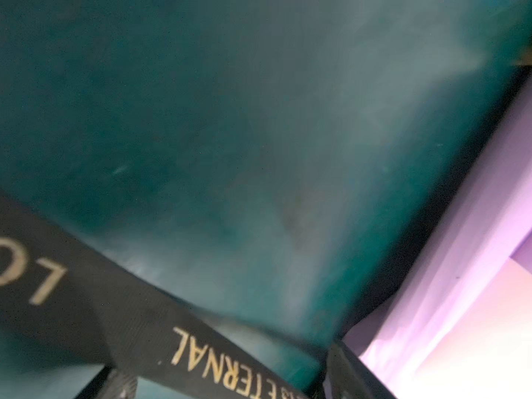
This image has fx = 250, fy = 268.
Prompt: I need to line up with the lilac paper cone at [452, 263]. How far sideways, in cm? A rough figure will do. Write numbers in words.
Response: right: twelve centimetres

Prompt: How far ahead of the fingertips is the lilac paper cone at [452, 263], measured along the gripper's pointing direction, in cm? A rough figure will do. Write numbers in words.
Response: five centimetres

